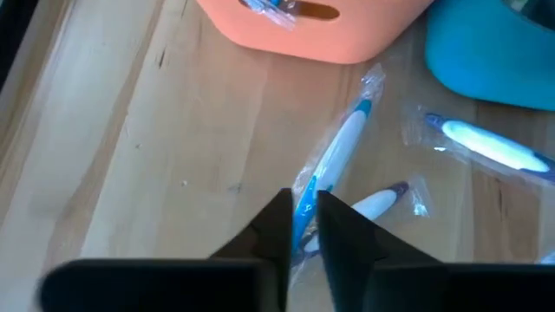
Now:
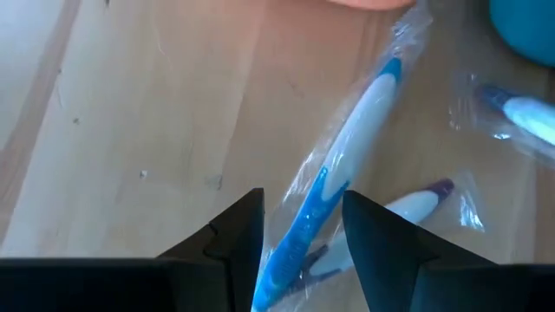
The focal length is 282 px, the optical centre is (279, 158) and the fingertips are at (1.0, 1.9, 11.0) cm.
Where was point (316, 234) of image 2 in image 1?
[309, 221]
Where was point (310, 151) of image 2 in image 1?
[303, 165]
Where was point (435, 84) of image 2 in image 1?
[393, 115]
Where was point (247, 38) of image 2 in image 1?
[256, 88]
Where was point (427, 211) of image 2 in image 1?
[389, 204]
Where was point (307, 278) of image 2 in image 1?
[302, 254]
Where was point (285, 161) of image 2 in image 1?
[286, 172]
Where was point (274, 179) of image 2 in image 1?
[279, 185]
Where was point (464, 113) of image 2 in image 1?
[412, 133]
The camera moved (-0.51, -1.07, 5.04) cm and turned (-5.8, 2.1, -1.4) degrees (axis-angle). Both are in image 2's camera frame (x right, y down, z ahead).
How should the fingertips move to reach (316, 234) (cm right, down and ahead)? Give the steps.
Same point in image 1: (309, 221)
Lens distortion: small
Corrected for the turn = (309, 221) rotated by (5.8, -2.1, 1.4) degrees = (297, 192)
Disparity in y = 192 − 234 = -42 px
Pixels from centre = 192 − 158 = 34 px
Depth = (focal length × move down − pixels from centre × move ahead) ÷ disparity = (282 × (-1.07) − 34 × 5.04) ÷ (-42) = (-301.74 − 171.36) ÷ (-42) = -473.1 ÷ (-42) = 11.3 cm
Right of the camera = (x − centre x) × depth ÷ focal length = (316 − 279) × 11.3 ÷ 282 = 1.5 cm
Down from the camera = (y − centre y) × depth ÷ focal length = (234 − 158) × 11.3 ÷ 282 = 3.0 cm
Offset = (right, down, depth) − fingertips = (1.5, 3.0, 11.3) − (1.0, 1.9, 11.0) = (0.5, 1.1, 0.3) cm
Between the fingers? maybe
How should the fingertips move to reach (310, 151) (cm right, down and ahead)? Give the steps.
Same point in image 1: (303, 165)
Lens distortion: small
Corrected for the turn = (303, 165) rotated by (5.8, -2.1, 1.4) degrees = (293, 137)
Disparity in x = 293 − 310 = -17 px
Pixels from centre = 293 − 279 = 14 px
Depth = (focal length × move right − pixels from centre × move ahead) ÷ disparity = (282 × (-0.51) − 14 × 5.04) ÷ (-17) = (-143.82 − 70.56) ÷ (-17) = -214.38 ÷ (-17) = 12.6 cm
Right of the camera = (x − centre x) × depth ÷ focal length = (310 − 279) × 12.6 ÷ 282 = 1.4 cm
Down from the camera = (y − centre y) × depth ÷ focal length = (151 − 158) × 12.6 ÷ 282 = -0.3 cm
Offset = (right, down, depth) − fingertips = (1.4, -0.3, 12.6) − (1.0, 1.9, 11.0) = (0.4, -2.2, 1.6) cm
Between the fingers? no
